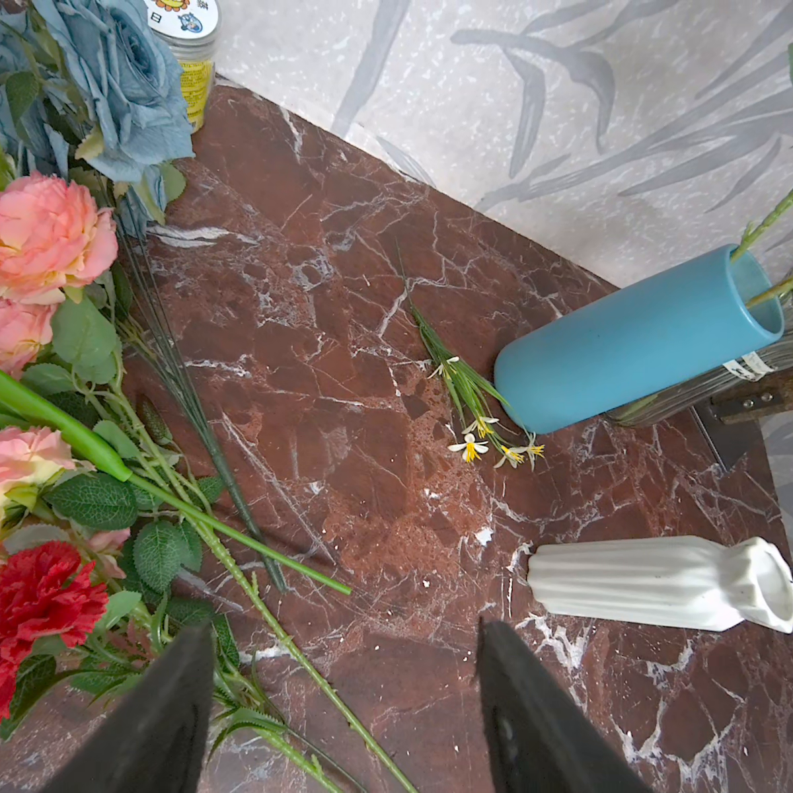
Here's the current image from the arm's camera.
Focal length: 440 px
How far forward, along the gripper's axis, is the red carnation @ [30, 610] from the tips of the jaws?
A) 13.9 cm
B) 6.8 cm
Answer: B
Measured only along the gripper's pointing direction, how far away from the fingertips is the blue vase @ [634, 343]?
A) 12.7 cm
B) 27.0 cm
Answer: B
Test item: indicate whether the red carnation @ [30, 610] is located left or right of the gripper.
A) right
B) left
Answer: B
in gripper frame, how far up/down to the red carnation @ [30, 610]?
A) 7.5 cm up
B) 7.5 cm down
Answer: B
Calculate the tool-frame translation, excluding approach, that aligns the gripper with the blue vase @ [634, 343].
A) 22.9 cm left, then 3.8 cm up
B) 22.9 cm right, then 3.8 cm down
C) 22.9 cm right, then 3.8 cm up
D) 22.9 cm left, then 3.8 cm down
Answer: B
